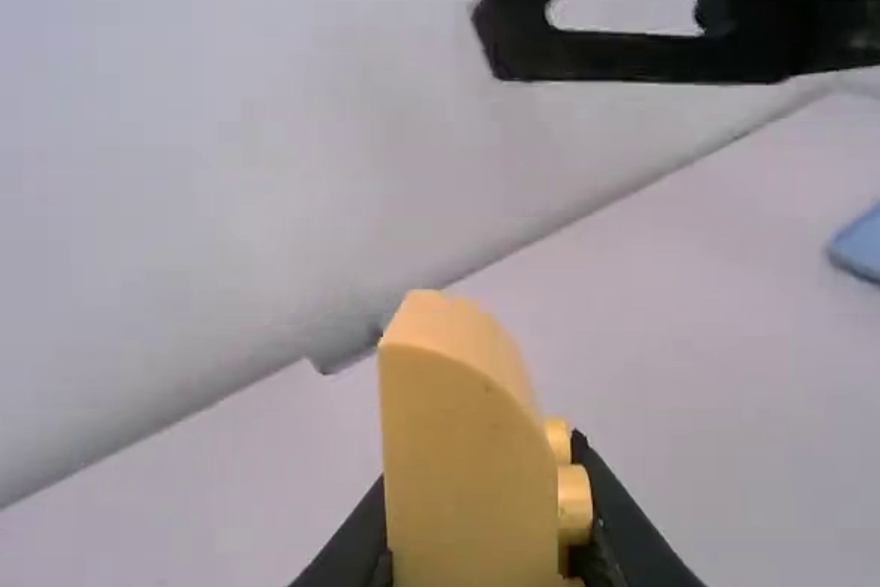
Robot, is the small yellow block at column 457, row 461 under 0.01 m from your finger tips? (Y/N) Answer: N
